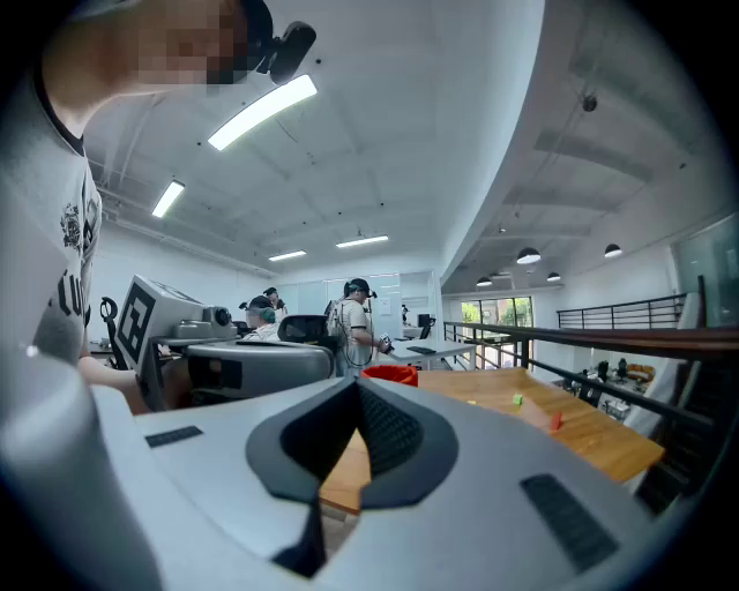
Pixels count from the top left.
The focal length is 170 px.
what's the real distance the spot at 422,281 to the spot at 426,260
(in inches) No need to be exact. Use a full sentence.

The spot at 426,260 lies at a distance from the spot at 422,281 of about 29 inches.

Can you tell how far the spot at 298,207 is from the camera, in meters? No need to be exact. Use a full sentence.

Looking through the camera, the spot at 298,207 is about 3.65 meters away.

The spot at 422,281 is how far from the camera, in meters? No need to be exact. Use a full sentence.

Looking through the camera, the spot at 422,281 is about 4.97 meters away.

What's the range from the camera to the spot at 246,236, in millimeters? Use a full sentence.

The distance between the lens and the spot at 246,236 is 4478 millimeters.

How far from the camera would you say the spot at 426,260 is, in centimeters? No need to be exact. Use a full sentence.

The spot at 426,260 sits 445 centimeters from the camera.

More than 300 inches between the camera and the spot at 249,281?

No.

